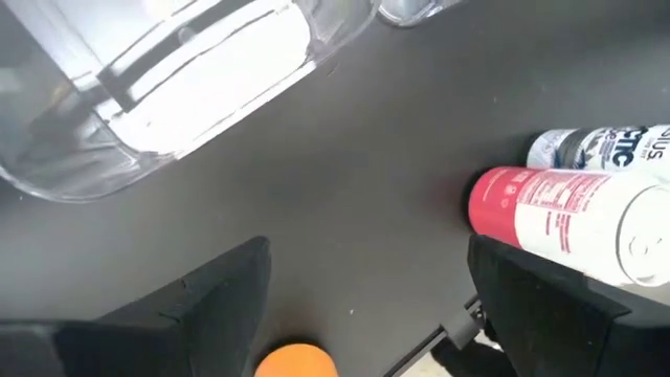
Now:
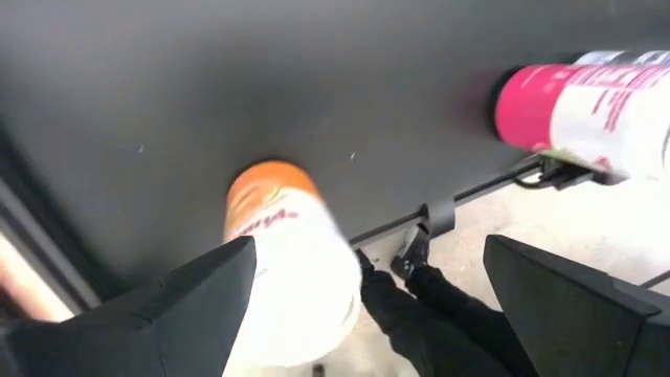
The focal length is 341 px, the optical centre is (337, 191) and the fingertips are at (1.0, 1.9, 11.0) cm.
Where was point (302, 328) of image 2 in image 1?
out of view
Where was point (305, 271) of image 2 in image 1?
out of view
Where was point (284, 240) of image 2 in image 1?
out of view
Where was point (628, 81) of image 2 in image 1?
[565, 201]
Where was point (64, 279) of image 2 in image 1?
out of view
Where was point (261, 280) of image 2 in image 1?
out of view
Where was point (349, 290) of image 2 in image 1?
out of view
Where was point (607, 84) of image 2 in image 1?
[548, 204]
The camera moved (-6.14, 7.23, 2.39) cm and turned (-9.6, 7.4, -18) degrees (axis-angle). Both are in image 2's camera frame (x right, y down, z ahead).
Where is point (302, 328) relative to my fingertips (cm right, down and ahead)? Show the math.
Match in image 1: out of view, so can't triangulate
Depth by eye ~ 17.4 cm
Right of the camera = (x - centre x) * depth / focal length = (302 - 337) * 17.4 / 341 = -1.8 cm
Down from the camera = (y - centre y) * depth / focal length = (328 - 191) * 17.4 / 341 = 7.0 cm
Offset = (right, down, depth) - fingertips = (-1.8, 7.0, 17.4) - (1.0, 1.9, 11.0) = (-2.8, 5.1, 6.4) cm
If I closed now, would that point be between the fingertips? no
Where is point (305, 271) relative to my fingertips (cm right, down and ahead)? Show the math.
Match in image 1: out of view, so can't triangulate
Depth by eye ~ 16.9 cm
Right of the camera = (x - centre x) * depth / focal length = (305 - 337) * 16.9 / 341 = -1.6 cm
Down from the camera = (y - centre y) * depth / focal length = (271 - 191) * 16.9 / 341 = 4.0 cm
Offset = (right, down, depth) - fingertips = (-1.6, 4.0, 16.9) - (1.0, 1.9, 11.0) = (-2.6, 2.1, 5.9) cm
If I closed now, would that point be between the fingertips? no
